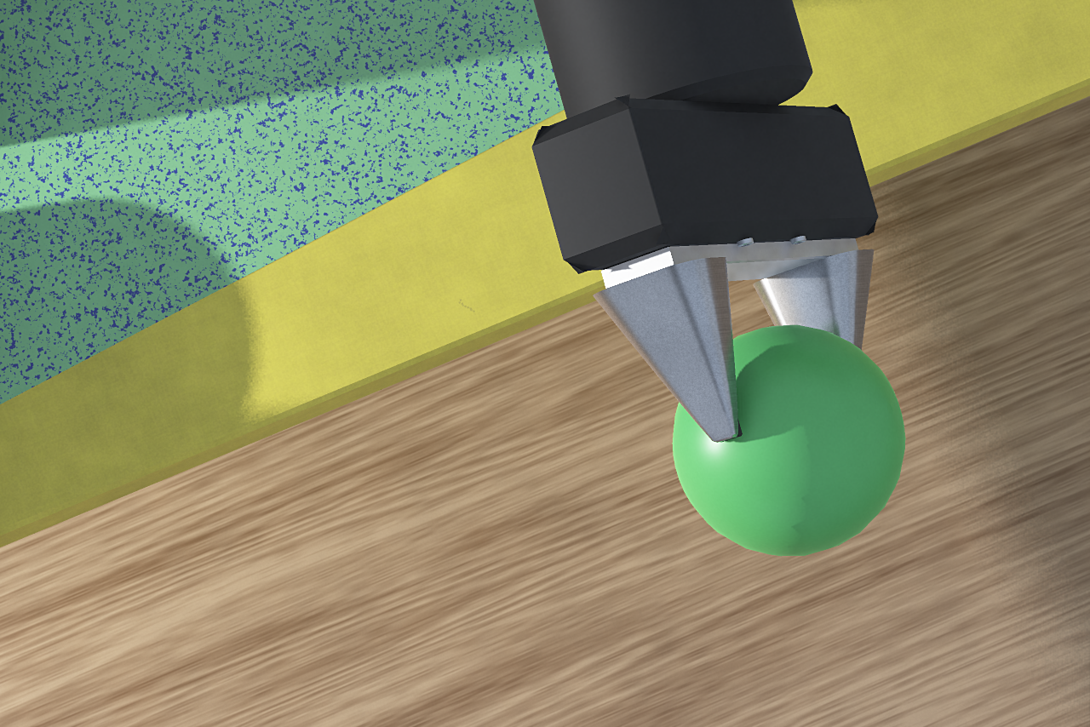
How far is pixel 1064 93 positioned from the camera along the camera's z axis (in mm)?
1147

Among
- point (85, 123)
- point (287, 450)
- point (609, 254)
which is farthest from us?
point (287, 450)

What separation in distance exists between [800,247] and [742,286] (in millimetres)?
940

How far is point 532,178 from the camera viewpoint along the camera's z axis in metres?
1.135

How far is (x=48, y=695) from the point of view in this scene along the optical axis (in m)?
1.745

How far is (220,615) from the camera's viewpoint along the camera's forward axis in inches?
69.11

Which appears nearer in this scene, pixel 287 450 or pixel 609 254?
pixel 609 254

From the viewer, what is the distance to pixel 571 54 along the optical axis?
83.4 centimetres

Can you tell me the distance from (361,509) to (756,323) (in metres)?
0.268

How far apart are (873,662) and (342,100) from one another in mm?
735

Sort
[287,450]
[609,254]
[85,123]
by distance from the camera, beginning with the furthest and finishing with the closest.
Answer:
[287,450]
[85,123]
[609,254]

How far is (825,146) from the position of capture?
880 millimetres

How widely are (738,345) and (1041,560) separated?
981 mm

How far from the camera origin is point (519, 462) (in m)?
1.775

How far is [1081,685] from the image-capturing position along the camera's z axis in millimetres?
1759

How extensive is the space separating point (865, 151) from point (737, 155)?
1.052ft

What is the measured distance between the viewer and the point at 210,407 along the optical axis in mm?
1117

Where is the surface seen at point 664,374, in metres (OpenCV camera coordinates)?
(0.033, 0.003, 0.805)

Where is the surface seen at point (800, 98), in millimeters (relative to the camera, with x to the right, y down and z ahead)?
(100, -104, 1143)

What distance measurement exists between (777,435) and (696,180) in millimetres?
74

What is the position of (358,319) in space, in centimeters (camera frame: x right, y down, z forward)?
(-7.2, -1.7, 112.4)

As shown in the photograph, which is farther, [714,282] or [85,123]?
[85,123]
